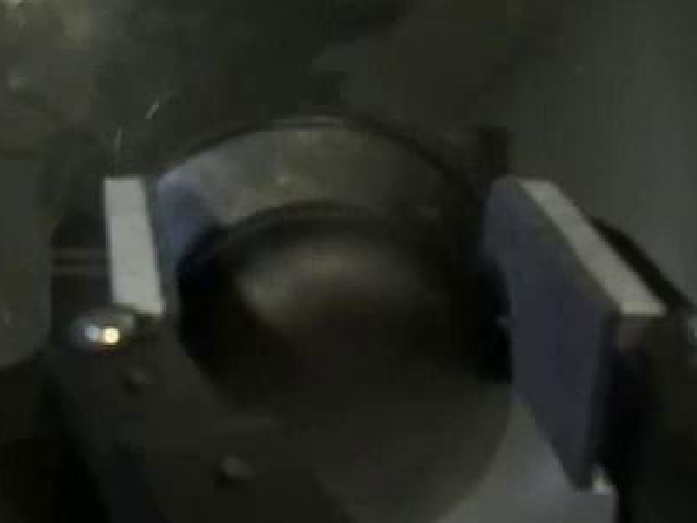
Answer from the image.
Which lies at a shorter distance from the camera: the spot at pixel (x=162, y=426) or the spot at pixel (x=568, y=4)? Answer: The spot at pixel (x=162, y=426) is nearer the lens.
If you measured from the camera, would the spot at pixel (x=595, y=316) or the spot at pixel (x=642, y=164) be closer? Answer: The spot at pixel (x=595, y=316), it seems.
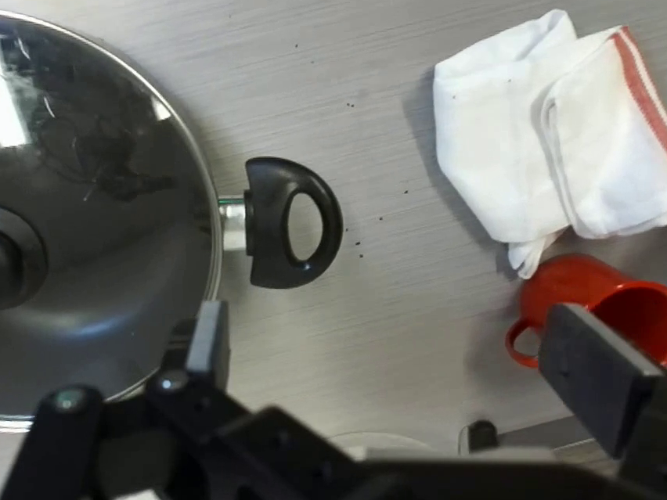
Which lies at a shorter distance from the camera: the spot at pixel (x=336, y=99) or the spot at pixel (x=390, y=447)? Answer: The spot at pixel (x=336, y=99) is nearer the lens.
If you measured from the camera, would the spot at pixel (x=608, y=234) or the spot at pixel (x=469, y=446) be closer? Answer: The spot at pixel (x=608, y=234), it seems.
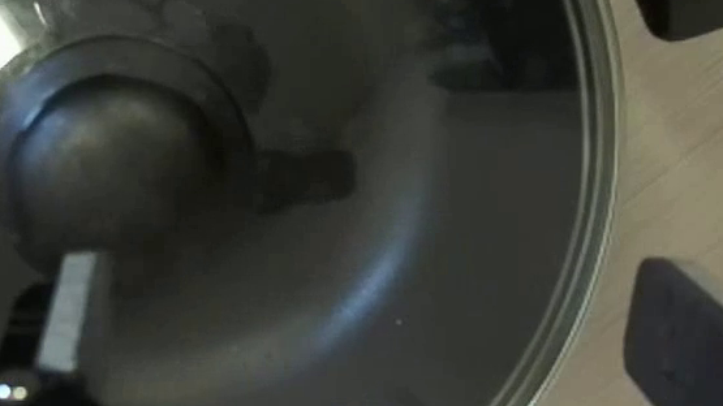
Which lies at a shorter distance from the camera: the spot at pixel (x=711, y=120) or the spot at pixel (x=280, y=383)? Answer: The spot at pixel (x=280, y=383) is nearer the lens.
If you measured from the camera, would the spot at pixel (x=257, y=362) or the spot at pixel (x=661, y=126) be closer? Answer: The spot at pixel (x=257, y=362), it seems.
